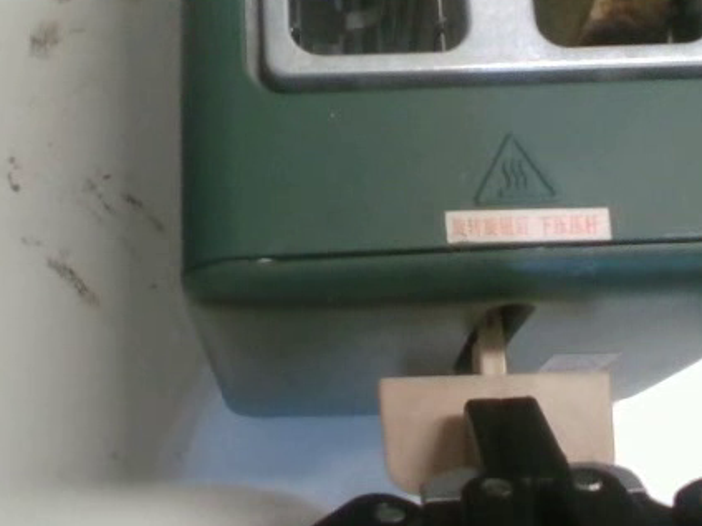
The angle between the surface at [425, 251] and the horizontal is 20 degrees.
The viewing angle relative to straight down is 19 degrees.
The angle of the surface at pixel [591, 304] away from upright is 2 degrees.
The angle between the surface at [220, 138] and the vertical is 74 degrees.
